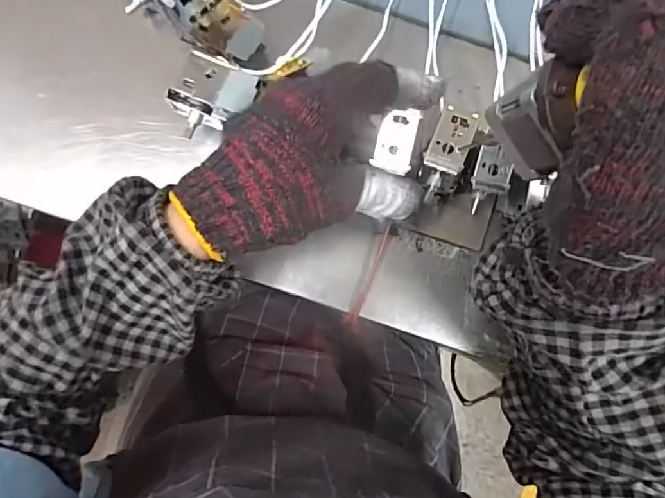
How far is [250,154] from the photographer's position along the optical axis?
0.246 metres

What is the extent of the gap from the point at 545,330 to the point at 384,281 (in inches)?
5.52

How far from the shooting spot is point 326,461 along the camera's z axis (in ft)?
1.103

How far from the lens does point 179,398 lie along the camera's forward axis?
45.8cm

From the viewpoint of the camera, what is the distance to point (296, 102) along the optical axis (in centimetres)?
24.5

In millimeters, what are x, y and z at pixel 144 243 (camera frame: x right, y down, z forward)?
(-93, -3, 238)

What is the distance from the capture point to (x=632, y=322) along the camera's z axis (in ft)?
0.698

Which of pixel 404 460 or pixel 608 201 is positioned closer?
pixel 608 201

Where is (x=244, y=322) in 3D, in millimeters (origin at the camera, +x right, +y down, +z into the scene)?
(-104, 87, 571)

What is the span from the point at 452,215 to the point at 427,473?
0.642ft

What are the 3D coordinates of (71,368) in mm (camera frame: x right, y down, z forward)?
(-146, 67, 270)

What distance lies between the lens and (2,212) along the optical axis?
0.595m

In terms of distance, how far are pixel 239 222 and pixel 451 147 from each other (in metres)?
0.130

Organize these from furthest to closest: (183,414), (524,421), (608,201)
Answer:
(183,414) → (524,421) → (608,201)

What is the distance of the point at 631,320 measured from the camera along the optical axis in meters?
0.213

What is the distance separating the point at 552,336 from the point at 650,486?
0.119m

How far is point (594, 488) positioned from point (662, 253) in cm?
17.8

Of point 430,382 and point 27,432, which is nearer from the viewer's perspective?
point 27,432

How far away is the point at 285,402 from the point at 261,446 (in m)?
0.131

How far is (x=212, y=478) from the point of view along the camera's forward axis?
0.282 meters

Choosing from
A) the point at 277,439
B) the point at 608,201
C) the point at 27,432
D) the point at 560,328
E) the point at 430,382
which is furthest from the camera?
the point at 430,382

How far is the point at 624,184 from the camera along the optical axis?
0.145m

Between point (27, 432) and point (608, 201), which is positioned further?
point (27, 432)
